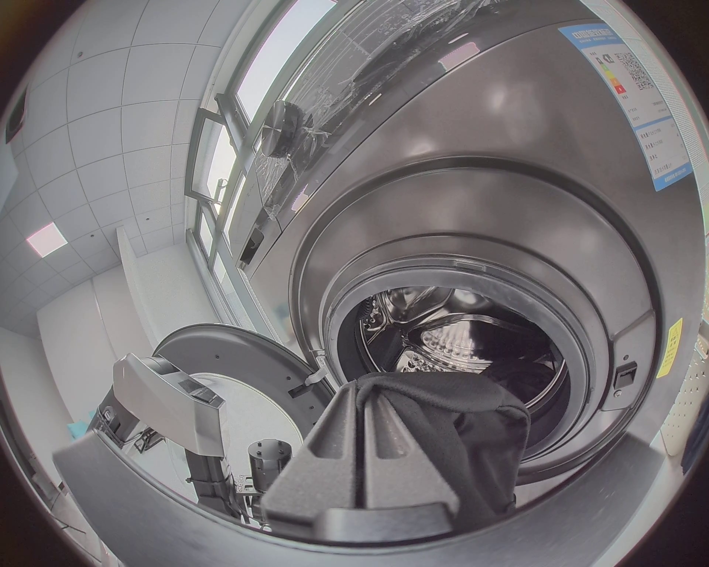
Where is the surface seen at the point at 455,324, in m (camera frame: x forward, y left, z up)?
(0.447, -0.255, -0.106)

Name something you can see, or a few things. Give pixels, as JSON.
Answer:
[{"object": "cloth", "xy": [457, 421]}]

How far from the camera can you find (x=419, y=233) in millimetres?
138

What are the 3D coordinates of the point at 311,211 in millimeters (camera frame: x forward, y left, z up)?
(178, 43, 70)

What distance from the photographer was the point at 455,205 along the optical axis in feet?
0.371

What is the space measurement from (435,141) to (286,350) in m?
0.339

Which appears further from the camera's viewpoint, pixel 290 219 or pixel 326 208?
pixel 290 219

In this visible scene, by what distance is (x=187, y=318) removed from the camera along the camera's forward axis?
2525 mm

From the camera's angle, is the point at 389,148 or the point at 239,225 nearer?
the point at 389,148

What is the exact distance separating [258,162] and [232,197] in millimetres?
2144

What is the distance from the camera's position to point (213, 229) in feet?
7.467

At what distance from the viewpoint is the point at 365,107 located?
0.104 meters

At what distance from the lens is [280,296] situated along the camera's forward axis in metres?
0.289

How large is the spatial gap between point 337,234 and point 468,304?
356mm

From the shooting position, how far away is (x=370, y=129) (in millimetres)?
112

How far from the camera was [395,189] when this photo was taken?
0.434 ft

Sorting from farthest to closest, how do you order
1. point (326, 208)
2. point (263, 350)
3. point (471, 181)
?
point (263, 350) → point (326, 208) → point (471, 181)

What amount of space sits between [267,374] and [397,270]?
0.873 feet
